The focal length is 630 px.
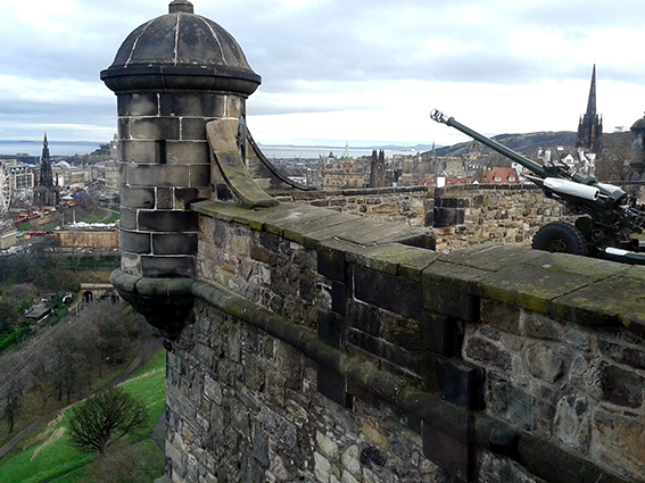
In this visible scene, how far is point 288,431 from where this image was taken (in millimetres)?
3837

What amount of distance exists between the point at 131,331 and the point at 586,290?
140 ft

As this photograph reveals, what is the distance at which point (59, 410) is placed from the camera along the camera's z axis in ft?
113

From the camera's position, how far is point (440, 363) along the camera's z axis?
103 inches

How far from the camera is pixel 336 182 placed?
70.7 meters

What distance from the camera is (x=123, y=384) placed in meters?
34.4

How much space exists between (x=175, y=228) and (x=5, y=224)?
7733cm

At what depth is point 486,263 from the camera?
2591 millimetres

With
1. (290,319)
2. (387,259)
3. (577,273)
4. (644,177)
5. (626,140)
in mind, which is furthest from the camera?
(626,140)

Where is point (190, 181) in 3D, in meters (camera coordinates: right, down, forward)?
(-1.04, -0.47, 4.89)

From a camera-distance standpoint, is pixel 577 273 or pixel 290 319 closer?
pixel 577 273

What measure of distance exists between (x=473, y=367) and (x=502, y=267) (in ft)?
1.36

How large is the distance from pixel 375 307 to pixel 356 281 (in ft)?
0.57

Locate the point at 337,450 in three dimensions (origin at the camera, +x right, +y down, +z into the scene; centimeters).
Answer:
(8, 113, 340)

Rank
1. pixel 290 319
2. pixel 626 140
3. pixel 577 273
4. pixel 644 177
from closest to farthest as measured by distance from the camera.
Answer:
1. pixel 577 273
2. pixel 290 319
3. pixel 644 177
4. pixel 626 140

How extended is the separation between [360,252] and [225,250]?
171 cm

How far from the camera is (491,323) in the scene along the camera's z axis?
2.41 metres

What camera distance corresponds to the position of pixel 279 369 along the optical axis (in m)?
3.88

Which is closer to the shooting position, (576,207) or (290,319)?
(290,319)

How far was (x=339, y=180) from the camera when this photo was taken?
67827 mm

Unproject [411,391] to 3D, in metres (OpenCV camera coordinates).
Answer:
(0.39, 0.66, 2.77)

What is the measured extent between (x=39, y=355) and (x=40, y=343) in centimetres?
254
